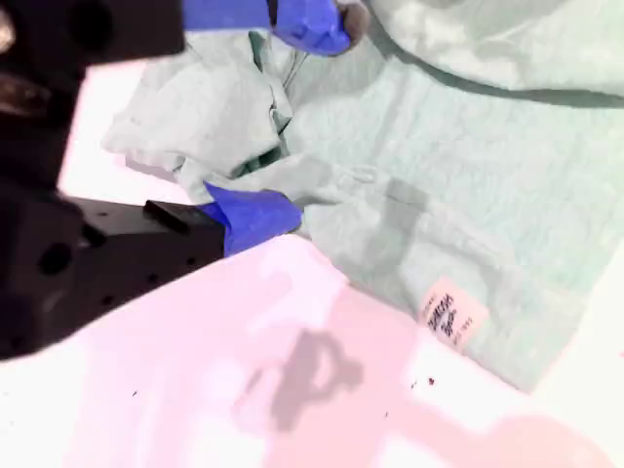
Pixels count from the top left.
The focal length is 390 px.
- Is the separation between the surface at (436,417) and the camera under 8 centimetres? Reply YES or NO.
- NO.
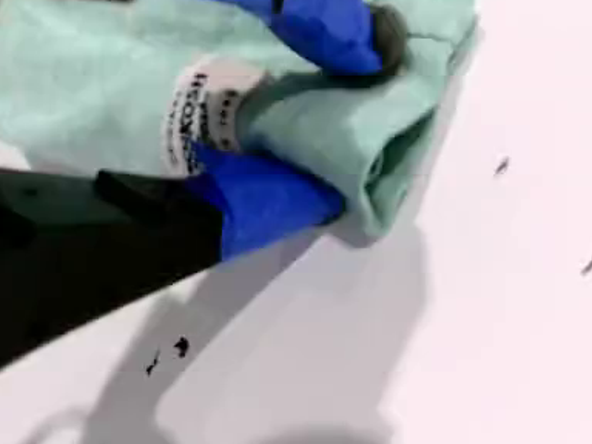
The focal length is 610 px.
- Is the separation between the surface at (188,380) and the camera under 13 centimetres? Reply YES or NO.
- YES.
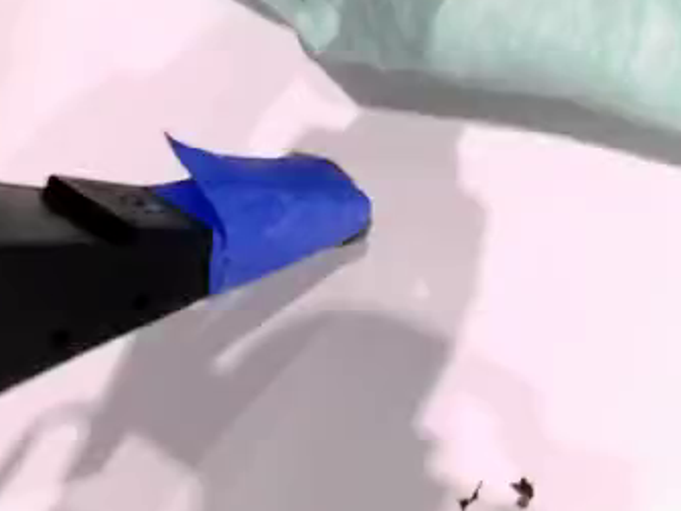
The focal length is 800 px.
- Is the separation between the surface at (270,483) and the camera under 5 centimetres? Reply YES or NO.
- NO.
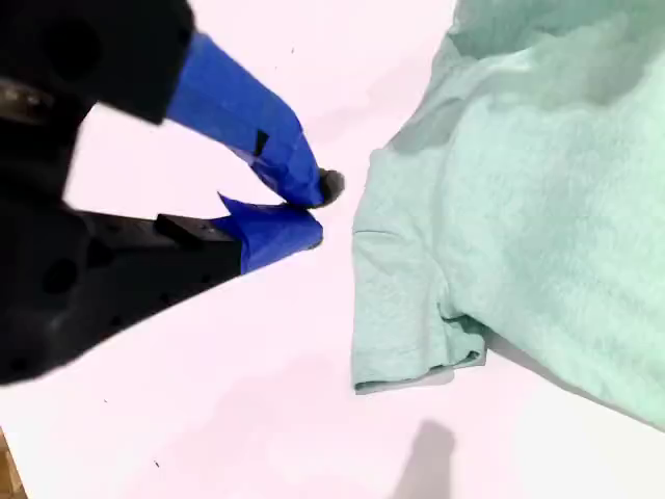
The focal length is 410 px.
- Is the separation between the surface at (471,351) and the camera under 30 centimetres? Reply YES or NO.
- YES.
